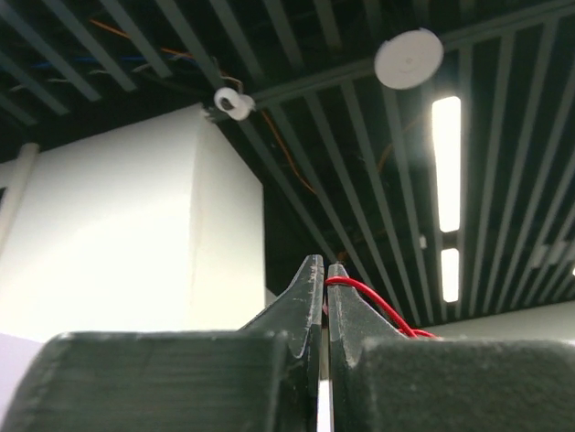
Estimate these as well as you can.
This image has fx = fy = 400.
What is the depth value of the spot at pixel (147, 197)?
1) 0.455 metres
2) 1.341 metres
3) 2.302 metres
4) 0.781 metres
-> 2)
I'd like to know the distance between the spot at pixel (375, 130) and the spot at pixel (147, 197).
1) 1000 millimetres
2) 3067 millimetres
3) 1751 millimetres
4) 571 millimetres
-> 1)
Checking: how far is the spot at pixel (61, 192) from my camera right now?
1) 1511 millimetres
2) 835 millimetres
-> 1)
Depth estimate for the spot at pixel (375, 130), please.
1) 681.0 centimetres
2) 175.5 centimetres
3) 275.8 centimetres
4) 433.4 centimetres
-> 2)
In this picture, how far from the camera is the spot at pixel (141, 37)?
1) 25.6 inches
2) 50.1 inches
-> 2)
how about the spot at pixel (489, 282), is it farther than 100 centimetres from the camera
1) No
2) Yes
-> 2)
